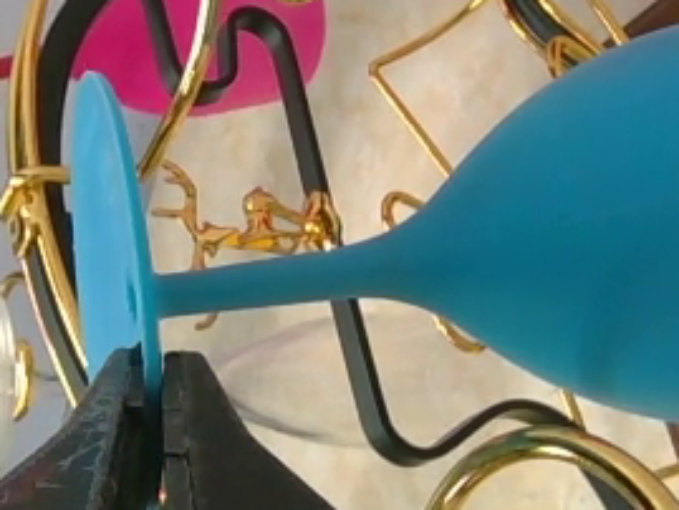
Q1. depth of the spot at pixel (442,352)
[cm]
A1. Roughly 56.0 centimeters.

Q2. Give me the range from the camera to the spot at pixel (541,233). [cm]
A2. 16.6 centimeters or so.

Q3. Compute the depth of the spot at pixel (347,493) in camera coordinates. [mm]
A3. 625 millimeters, roughly.

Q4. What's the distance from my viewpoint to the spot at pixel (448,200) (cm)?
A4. I'd say 17.7 centimeters.

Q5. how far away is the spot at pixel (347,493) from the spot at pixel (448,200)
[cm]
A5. Looks like 47.5 centimeters.

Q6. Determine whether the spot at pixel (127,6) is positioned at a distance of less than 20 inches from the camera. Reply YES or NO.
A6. YES

